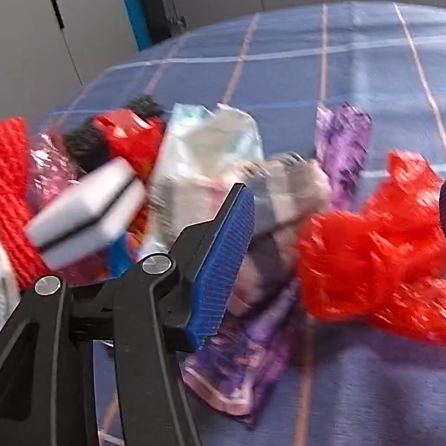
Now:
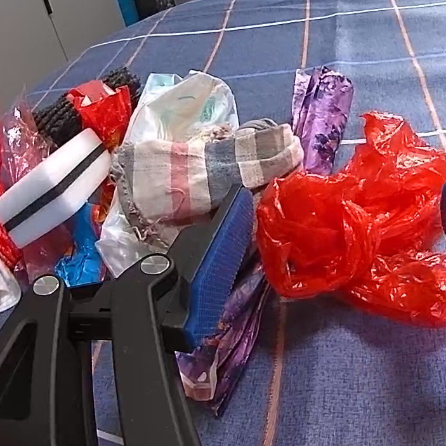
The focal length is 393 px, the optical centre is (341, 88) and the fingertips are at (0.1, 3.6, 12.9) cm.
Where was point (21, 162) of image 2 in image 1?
[50, 184]
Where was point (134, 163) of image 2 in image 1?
[174, 198]
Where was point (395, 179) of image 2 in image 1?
[416, 214]
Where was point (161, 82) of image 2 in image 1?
[188, 113]
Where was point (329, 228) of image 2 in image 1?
[357, 258]
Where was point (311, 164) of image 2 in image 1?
[335, 197]
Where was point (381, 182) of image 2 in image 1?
[403, 216]
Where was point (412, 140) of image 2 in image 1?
[431, 178]
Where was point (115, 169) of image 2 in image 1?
[154, 201]
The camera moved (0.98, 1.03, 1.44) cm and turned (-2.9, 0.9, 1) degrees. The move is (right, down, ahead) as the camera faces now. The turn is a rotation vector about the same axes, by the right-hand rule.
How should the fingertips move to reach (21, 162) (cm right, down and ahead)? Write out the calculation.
Same point in image 1: (50, 184)
Lens distortion: too large to triangulate
Estimated depth ≈ 17.5 cm
Right of the camera ≈ -19.3 cm
Down from the camera ≈ 4.5 cm
From the fingertips = (right, down, depth) - fingertips = (-19.3, 4.5, 17.5) - (0.1, 3.6, 12.9) = (-19.4, 0.9, 4.6) cm
Would closing now pinch that exact spot? no
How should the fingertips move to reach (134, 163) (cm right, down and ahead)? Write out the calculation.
Same point in image 1: (174, 198)
Lens distortion: too large to triangulate
Estimated depth ≈ 13.8 cm
Right of the camera ≈ -8.2 cm
Down from the camera ≈ 3.0 cm
From the fingertips = (right, down, depth) - fingertips = (-8.2, 3.0, 13.8) - (0.1, 3.6, 12.9) = (-8.3, -0.6, 0.9) cm
Would closing now pinch that exact spot? no
